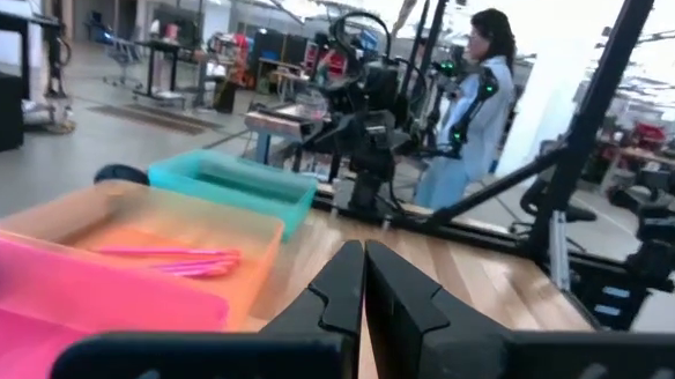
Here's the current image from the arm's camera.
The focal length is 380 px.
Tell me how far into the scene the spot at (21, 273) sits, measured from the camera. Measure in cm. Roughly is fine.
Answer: Around 33 cm
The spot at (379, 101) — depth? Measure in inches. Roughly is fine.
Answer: Around 25 in
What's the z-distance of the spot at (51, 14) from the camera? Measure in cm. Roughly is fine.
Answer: Around 392 cm
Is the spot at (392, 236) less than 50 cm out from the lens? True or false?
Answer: False
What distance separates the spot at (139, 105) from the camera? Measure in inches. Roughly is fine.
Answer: Around 201 in
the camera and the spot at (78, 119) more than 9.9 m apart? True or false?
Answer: False
